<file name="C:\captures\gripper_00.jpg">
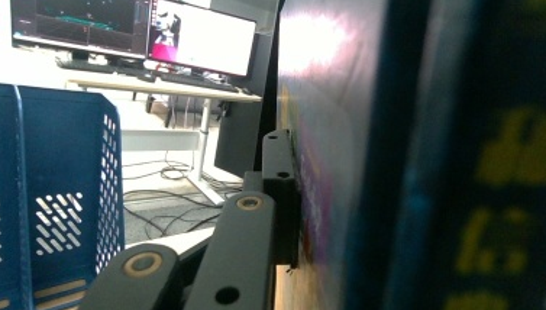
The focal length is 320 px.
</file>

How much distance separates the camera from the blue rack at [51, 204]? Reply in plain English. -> 40.4 cm or so.
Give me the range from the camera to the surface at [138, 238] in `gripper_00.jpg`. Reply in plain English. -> Close to 155.5 cm.
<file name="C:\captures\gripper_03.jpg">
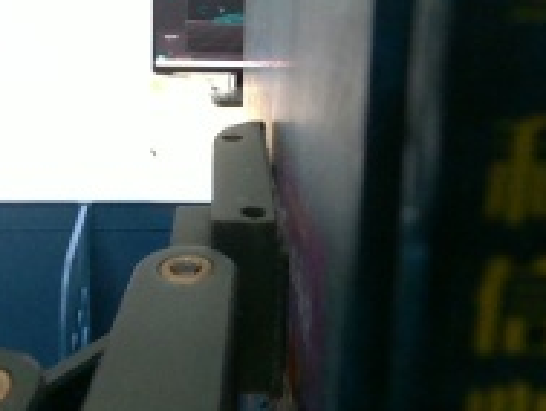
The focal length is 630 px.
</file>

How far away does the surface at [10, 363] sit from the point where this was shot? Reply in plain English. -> Its depth is about 6.5 cm.
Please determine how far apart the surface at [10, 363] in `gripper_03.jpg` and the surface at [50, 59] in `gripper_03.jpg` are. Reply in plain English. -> My estimate is 138.2 cm.
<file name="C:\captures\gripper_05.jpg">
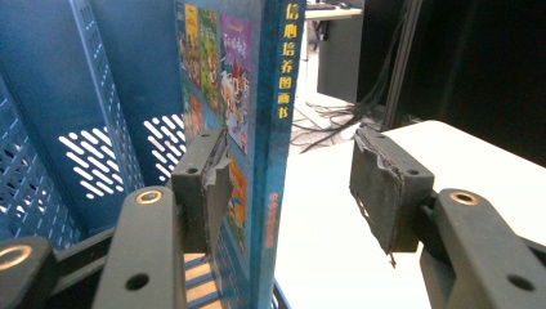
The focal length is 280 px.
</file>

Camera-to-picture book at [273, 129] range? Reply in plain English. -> Roughly 9.2 cm.
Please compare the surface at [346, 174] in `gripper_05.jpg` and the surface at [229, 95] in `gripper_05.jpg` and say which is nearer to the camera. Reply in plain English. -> Looks like the surface at [229, 95] in `gripper_05.jpg`.
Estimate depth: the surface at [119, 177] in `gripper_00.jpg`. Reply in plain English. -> It's 34.8 cm away.
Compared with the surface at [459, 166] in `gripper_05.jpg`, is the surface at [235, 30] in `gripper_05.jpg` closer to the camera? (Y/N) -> Y
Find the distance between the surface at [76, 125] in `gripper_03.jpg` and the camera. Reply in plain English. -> Somewhere near 141.0 cm.
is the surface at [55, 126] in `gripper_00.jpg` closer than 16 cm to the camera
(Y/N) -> N
